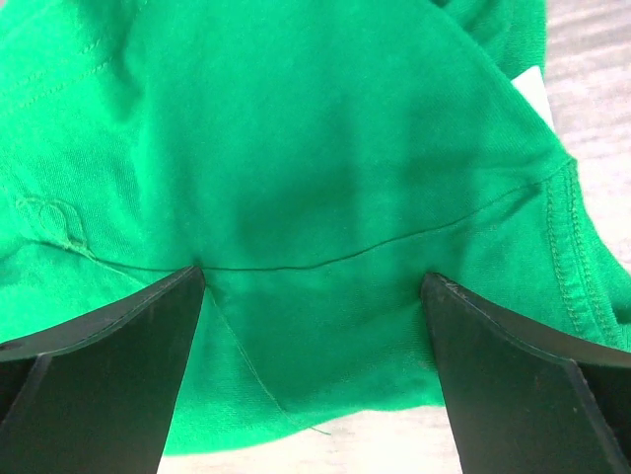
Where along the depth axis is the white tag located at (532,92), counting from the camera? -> Estimated at 13.1 cm.
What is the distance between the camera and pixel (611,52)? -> 12.8 cm, roughly.
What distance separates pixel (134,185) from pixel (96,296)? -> That's roughly 5.3 cm.
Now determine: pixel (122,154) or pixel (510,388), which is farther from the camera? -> Farther: pixel (122,154)
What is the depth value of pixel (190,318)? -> Roughly 13.9 cm from the viewpoint.
